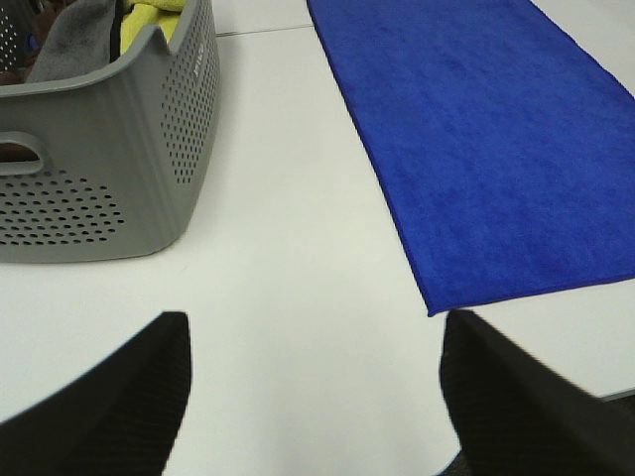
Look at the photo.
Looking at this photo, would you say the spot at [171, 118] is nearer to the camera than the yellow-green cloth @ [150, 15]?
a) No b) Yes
b

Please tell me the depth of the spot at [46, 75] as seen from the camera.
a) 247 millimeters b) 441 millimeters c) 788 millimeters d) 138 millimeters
b

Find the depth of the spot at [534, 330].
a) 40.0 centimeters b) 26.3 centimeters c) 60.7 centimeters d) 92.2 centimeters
a

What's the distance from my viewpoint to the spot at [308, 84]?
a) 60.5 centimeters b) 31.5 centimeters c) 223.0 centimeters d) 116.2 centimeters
a

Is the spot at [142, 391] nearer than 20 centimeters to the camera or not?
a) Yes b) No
a

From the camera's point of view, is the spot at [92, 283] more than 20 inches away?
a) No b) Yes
a

